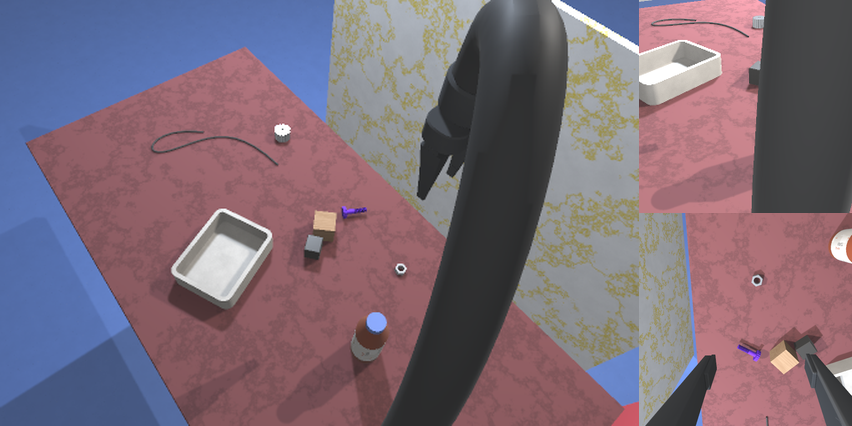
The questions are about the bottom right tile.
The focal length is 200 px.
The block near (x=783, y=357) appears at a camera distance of 40.9cm.
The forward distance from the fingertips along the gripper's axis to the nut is 27.2cm.
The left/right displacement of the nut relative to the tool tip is 1.1cm to the left.
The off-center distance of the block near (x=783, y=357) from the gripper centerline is 4.6cm to the right.
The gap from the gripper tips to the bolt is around 30.6cm.
